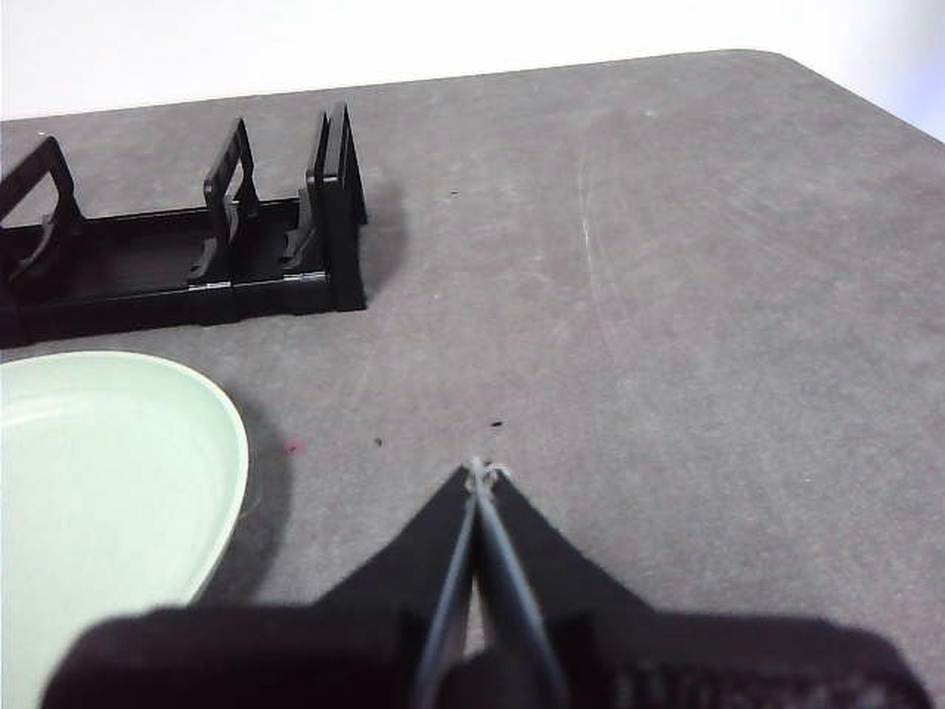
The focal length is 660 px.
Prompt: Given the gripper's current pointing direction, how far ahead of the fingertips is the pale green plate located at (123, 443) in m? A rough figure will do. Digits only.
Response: 0.15

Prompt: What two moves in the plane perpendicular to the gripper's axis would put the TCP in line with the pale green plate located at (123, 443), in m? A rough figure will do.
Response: left by 0.16, down by 0.07

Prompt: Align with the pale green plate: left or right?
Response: left

